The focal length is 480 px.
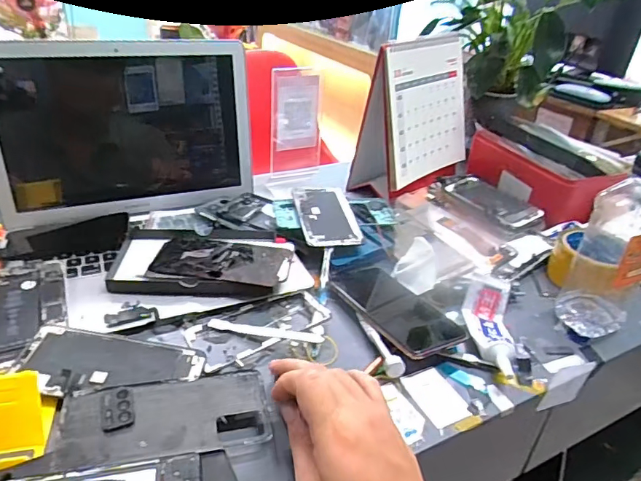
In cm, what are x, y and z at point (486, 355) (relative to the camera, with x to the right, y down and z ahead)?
(15.9, 11.0, 46.5)

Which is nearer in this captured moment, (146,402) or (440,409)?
(146,402)

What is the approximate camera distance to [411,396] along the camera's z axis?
17.13 inches

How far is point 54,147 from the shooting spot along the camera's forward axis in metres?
1.225

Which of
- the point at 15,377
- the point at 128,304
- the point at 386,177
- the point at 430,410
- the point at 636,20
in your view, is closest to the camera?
the point at 15,377

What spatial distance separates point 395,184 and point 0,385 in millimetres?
542

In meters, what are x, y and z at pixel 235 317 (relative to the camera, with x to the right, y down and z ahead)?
(-0.090, 0.082, 0.513)

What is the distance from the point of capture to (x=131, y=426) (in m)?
0.371

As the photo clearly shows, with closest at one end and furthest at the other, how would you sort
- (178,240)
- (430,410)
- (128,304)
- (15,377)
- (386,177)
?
1. (15,377)
2. (430,410)
3. (128,304)
4. (178,240)
5. (386,177)

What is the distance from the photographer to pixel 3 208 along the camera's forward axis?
0.585 meters

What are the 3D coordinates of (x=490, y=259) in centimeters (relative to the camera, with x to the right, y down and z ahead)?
(22.0, 2.4, 62.4)

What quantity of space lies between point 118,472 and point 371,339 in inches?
9.79

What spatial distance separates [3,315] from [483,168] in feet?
2.366

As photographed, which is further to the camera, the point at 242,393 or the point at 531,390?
the point at 531,390

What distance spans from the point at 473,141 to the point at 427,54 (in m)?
0.203

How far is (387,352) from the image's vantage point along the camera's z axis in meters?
0.458

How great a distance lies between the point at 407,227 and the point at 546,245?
0.184 metres

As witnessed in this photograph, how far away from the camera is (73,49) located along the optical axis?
1.903ft

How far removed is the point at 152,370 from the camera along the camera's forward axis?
0.433 meters

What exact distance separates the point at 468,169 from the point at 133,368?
25.95 inches

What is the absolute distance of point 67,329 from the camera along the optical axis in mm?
450

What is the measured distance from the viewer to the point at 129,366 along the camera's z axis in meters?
0.431
